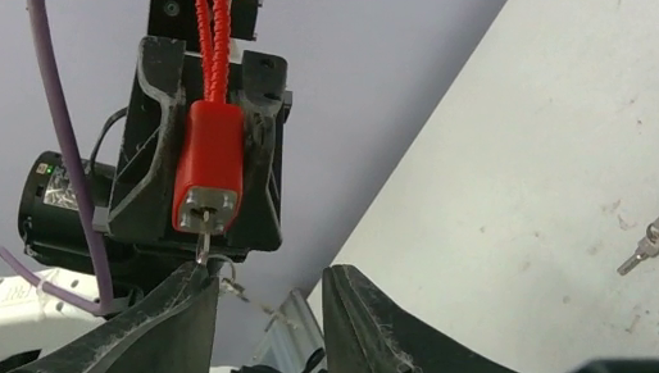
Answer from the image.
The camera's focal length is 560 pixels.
1. What is the distance between the camera and the spot at pixel [425, 331]? Use a full sentence.
The distance from the camera to the spot at pixel [425, 331] is 9.8 cm.
2. Tell me the distance from the viewpoint to the spot at pixel [632, 187]. Use a full sentence.
The camera is separated from the spot at pixel [632, 187] by 48.5 cm.
3. How far off is the spot at pixel [87, 267] from the spot at pixel [354, 14]? Use a full sentence.
The segment joining the spot at pixel [354, 14] and the spot at pixel [87, 267] has a length of 53.2 cm.
4. Distance from camera to the spot at pixel [354, 14]: does it exceed 110 cm?
no
5. Is the spot at pixel [430, 274] at a shallower depth than the spot at pixel [140, 231]?
no
6. Estimate the camera's range to the spot at pixel [435, 277]. Use a full sentence.
The camera depth at the spot at pixel [435, 277] is 63.1 cm.
7. From this vantage point, how far off is the spot at pixel [87, 267]? Tell me briefly.
The spot at pixel [87, 267] sits 34.6 cm from the camera.
